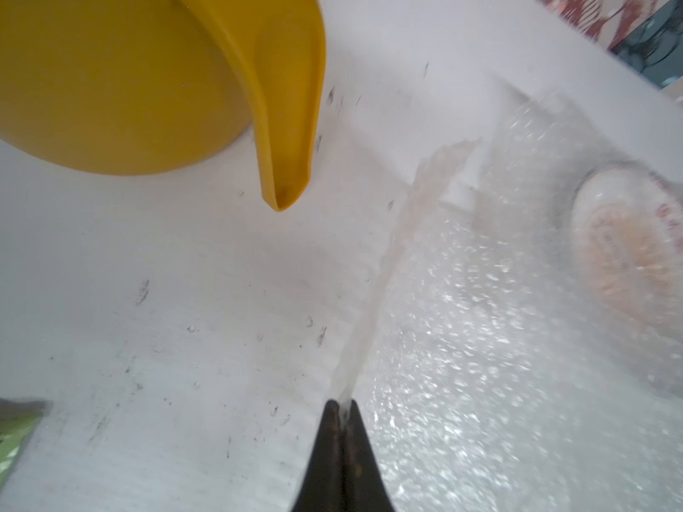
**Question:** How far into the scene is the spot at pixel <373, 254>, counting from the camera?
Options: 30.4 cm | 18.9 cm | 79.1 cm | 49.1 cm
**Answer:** 18.9 cm

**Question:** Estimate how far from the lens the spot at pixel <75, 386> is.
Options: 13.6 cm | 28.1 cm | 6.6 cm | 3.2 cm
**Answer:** 13.6 cm

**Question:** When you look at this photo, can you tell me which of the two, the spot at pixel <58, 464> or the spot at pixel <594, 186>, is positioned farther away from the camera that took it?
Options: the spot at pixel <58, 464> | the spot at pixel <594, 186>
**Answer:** the spot at pixel <594, 186>

